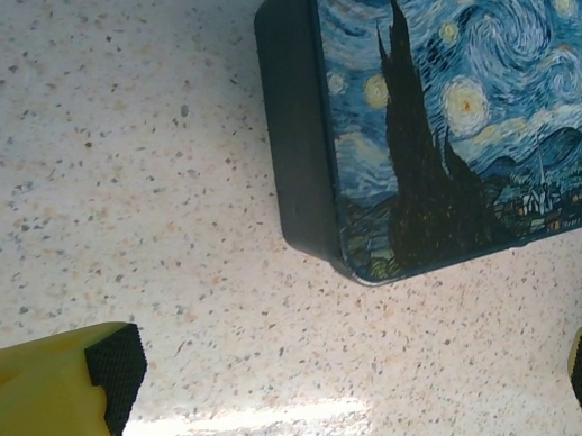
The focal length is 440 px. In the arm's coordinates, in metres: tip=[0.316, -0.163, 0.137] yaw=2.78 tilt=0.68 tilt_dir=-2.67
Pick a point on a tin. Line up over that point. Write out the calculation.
Tin: pixel (471, 97)
Where the gripper would land: (226, 263)
Gap right in the picture ≈ 0.079 m
Gap up in the picture ≈ 0.071 m
Picture right, in the arm's axes = (cos(yaw), sin(yaw)) = (cos(2.78), sin(2.78)) = (-0.935, 0.354)
Picture up, in the arm's axes = (-sin(yaw), cos(yaw)) = (-0.354, -0.935)
Move = gap right × picture right + gap up × picture up = 0.079 × (-0.935, 0.354) + 0.071 × (-0.354, -0.935) = (-0.099, -0.038) m
Goal = tip + move = (0.316, -0.163) + (-0.099, -0.038) = (0.217, -0.201) m
Distance to move = √((-0.099)² + (-0.038)²) = 0.106 m
Lined up already (within 0.02 m)? 0.106 ≥ 0.02, so no
